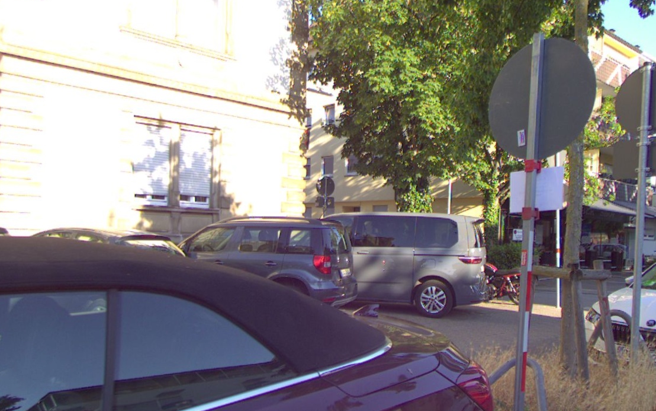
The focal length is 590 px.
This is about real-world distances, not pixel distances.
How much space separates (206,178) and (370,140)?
4.57 metres

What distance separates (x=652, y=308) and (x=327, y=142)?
2723 centimetres

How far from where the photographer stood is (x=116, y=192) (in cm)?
1245

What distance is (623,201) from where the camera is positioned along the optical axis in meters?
27.1

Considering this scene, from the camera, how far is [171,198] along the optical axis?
13.5 meters

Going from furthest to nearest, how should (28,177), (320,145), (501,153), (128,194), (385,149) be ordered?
(320,145), (501,153), (385,149), (128,194), (28,177)

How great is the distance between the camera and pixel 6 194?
11.0 m

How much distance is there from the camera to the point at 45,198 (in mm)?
11470

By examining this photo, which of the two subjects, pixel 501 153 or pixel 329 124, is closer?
pixel 329 124

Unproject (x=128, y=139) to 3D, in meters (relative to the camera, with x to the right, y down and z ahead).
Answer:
(-4.33, -1.38, 12.66)

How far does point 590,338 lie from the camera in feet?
18.0

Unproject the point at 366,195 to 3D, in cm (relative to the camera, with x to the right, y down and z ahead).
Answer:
(195, -47, 3026)

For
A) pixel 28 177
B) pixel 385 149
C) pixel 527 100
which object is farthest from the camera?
pixel 385 149

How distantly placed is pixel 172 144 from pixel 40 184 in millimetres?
3146

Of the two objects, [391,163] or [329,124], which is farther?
[329,124]

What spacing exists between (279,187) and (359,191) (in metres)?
15.4

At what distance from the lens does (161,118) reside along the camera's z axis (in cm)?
1334

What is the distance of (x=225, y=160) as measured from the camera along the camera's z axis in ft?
47.2

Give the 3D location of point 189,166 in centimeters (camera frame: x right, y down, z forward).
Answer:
(-332, -90, 1395)

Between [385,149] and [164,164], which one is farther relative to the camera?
[385,149]

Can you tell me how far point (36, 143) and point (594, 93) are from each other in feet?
36.1

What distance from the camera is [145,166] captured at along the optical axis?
13189mm

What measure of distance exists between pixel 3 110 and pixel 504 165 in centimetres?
1913
